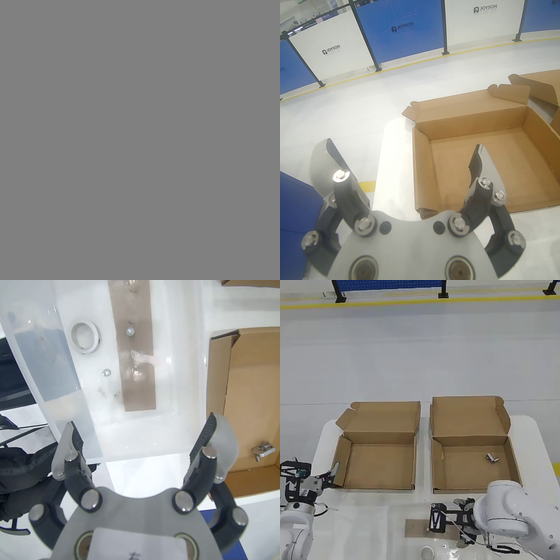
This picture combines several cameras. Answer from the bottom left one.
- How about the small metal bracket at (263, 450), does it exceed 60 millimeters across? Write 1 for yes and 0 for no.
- 0
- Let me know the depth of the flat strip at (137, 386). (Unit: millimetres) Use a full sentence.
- Along the camera's viewing axis, the flat strip at (137, 386) is 234 millimeters out.
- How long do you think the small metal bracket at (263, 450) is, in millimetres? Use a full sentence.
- The longest visible dimension of the small metal bracket at (263, 450) is 45 millimeters.
